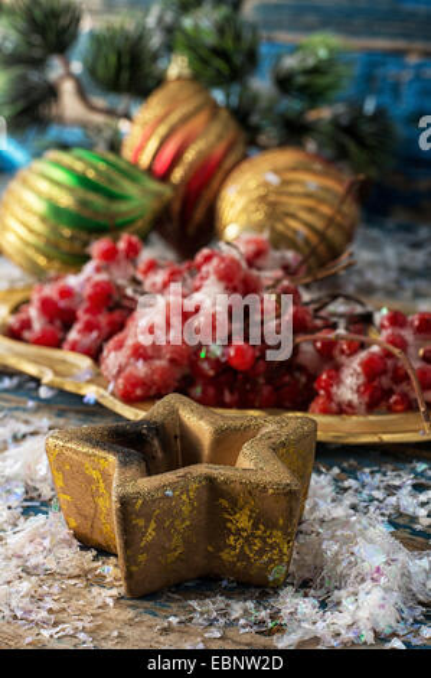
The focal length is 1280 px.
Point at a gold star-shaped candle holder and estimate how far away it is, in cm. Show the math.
Position in the image: (188, 492)
Edges: (58, 489), (306, 495)
Size in pixels = √((306 - 58)² + (495 - 489)²) = 248 px
Real size ≈ 7.6 cm
Distance = focal length × real size / size in pixels = 1280 × 7.6 / 248 = 39.2 cm
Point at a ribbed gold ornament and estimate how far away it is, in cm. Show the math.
Position in the image: (186, 155)
Edges: (175, 72), (196, 248)
Size in pixels = √((196 - 175)² + (248 - 72)²) = 177 px
Real size ≈ 8.7 cm
Distance = focal length × real size / size in pixels = 1280 × 8.7 / 177 = 62.9 cm
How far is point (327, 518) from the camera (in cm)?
41.5
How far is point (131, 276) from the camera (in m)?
0.505
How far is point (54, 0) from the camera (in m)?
0.664
